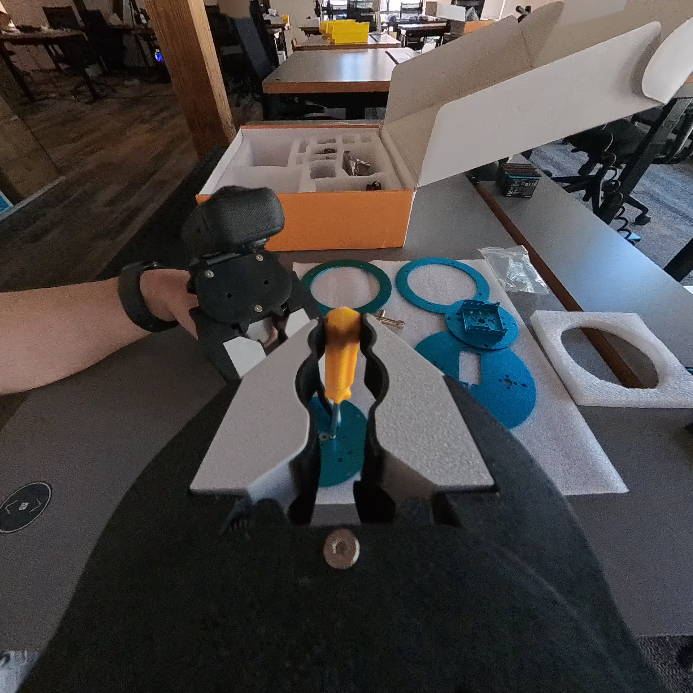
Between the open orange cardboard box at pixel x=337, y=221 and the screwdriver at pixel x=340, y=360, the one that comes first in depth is the screwdriver.
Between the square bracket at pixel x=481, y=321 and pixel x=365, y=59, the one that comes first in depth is the square bracket at pixel x=481, y=321.
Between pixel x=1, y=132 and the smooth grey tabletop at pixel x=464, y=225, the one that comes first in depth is the smooth grey tabletop at pixel x=464, y=225.
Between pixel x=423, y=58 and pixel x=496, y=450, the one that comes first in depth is pixel x=496, y=450.
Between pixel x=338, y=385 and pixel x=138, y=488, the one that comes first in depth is pixel x=138, y=488.
